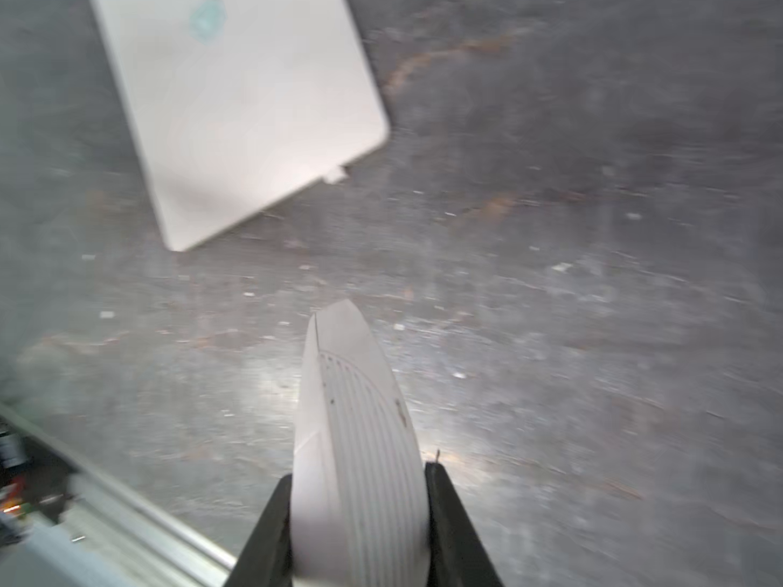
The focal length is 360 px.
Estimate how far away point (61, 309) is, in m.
0.39
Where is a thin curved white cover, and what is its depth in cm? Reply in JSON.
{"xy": [359, 505], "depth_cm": 6.9}
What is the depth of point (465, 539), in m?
0.07
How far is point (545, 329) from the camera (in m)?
0.24
